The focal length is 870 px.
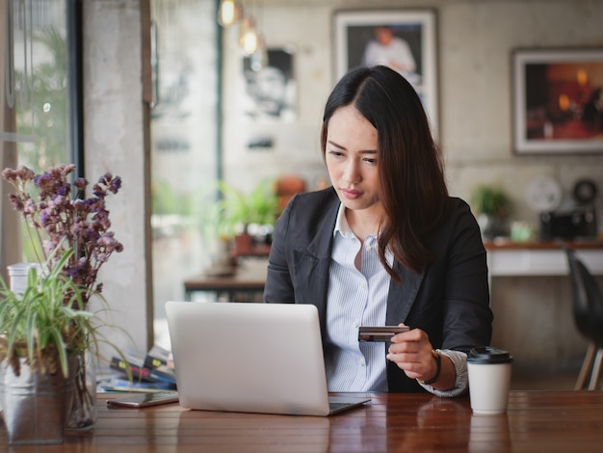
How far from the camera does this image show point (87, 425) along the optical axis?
1770 millimetres

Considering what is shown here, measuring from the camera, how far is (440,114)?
25.2 feet

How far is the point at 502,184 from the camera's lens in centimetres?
762

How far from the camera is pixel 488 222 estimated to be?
7.47 metres

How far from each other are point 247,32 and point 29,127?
340 cm

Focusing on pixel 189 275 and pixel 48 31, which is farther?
pixel 189 275

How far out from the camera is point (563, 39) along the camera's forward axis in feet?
24.9

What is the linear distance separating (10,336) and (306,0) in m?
6.54

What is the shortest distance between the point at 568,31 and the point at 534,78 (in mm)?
512

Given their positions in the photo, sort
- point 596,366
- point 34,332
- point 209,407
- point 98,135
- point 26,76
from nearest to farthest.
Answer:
point 34,332 < point 209,407 < point 26,76 < point 98,135 < point 596,366

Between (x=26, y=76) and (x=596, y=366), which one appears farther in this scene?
(x=596, y=366)

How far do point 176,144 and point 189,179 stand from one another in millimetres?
593

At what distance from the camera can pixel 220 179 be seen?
781cm

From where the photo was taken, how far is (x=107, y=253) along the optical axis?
1.72 metres

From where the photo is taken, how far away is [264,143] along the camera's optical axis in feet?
25.5

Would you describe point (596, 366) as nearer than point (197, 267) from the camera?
Yes

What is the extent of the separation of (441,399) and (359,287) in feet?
1.40

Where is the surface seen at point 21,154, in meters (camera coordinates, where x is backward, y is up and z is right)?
(-2.63, 0.22, -0.85)

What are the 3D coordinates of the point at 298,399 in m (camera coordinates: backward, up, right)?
(-1.84, -0.37, -0.01)

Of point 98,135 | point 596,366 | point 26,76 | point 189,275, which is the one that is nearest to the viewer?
point 26,76

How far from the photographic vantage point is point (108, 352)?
3154 mm

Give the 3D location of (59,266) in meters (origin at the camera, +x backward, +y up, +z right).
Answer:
(-1.67, -0.08, -0.47)

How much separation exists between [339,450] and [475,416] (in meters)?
0.39
